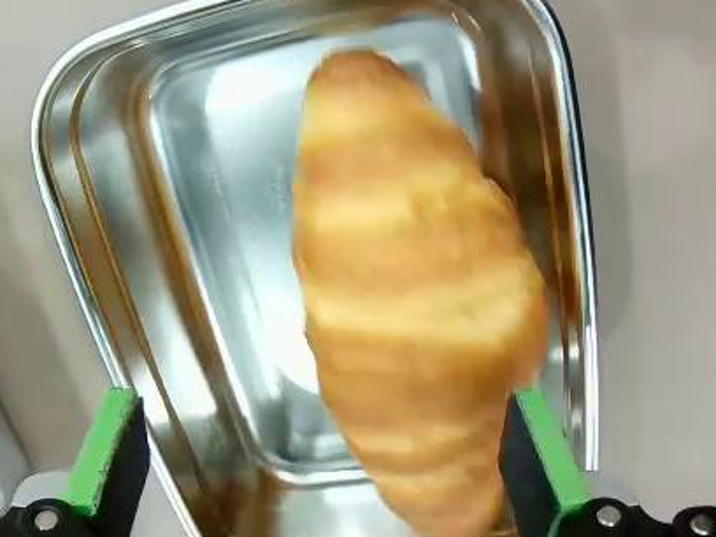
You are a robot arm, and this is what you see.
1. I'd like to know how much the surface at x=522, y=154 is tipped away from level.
74 degrees
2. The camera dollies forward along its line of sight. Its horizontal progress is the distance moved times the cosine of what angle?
66 degrees
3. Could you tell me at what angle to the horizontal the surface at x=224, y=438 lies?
77 degrees
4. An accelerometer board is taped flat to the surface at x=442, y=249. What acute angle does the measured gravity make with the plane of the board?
71 degrees
